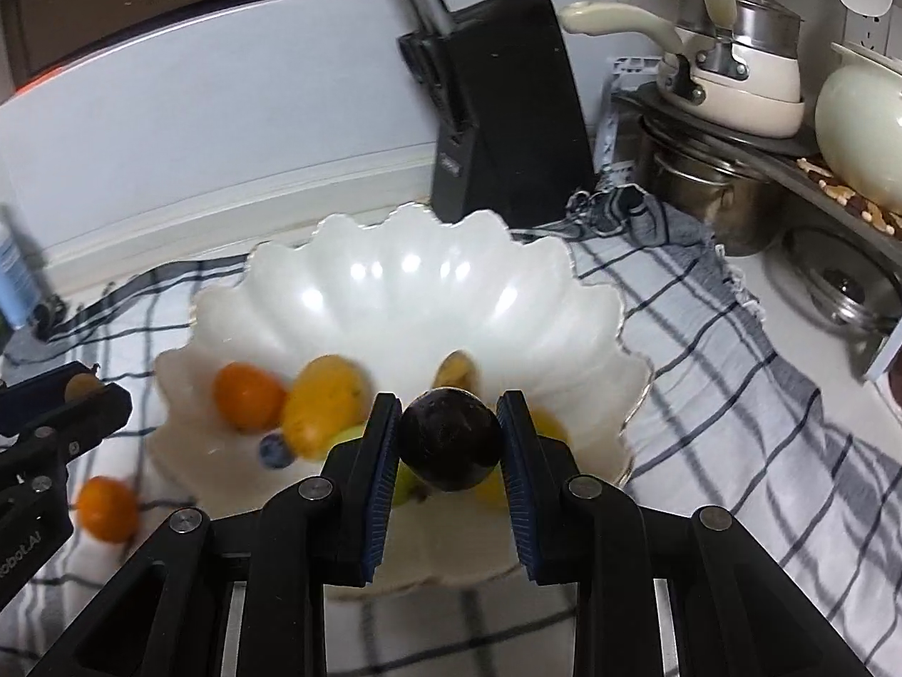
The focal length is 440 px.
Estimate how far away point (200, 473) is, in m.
0.192
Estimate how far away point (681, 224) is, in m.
0.386
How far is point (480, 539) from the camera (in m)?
0.187
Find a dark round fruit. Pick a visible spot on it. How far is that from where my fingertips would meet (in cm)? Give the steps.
Where the fingertips would meet: pixel (451, 410), depth ≈ 12.9 cm
Dark round fruit: pixel (451, 441), depth ≈ 10.0 cm
Forward = object depth - fingertip depth = 10.0 - 12.9 = -2.9 cm
Right of the fingertips ≈ 0.0 cm
Down from the fingertips ≈ -0.1 cm
Total distance = sqrt(forward^2 + right^2 + down^2) = sqrt((-2.9)^2 + 0.0^2 + (-0.1)^2) = 2.9 cm
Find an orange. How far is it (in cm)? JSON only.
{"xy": [249, 396], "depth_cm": 23.4}
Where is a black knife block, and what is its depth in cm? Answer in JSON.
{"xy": [514, 154], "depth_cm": 38.7}
